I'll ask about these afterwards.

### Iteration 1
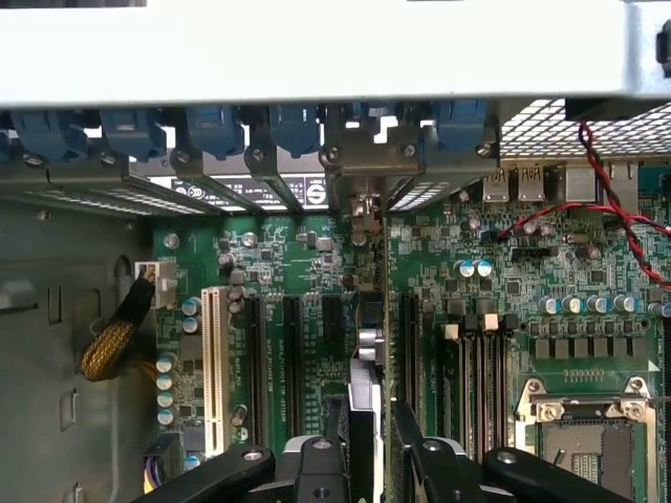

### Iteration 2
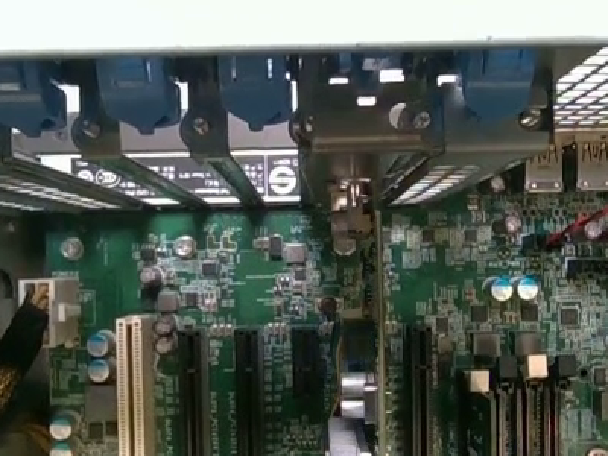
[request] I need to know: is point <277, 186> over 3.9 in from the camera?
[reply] yes
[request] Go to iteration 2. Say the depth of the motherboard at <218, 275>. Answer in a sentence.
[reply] It's roughly 8.7 in from the lens.
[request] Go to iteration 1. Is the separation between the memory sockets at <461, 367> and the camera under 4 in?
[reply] no
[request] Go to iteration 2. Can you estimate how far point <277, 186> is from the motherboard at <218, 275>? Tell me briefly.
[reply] Looks like 1.6 in.
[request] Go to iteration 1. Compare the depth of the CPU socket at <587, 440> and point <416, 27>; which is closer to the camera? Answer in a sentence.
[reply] Point <416, 27> is nearer the lens.
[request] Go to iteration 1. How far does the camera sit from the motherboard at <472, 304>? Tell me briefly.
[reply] Approximately 8.7 in.
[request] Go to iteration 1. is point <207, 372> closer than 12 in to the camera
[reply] yes
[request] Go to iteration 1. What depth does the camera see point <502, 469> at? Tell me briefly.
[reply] Close to 3.5 in.
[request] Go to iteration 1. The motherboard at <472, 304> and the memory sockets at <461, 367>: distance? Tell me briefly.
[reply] Somewhere around 1.3 in.
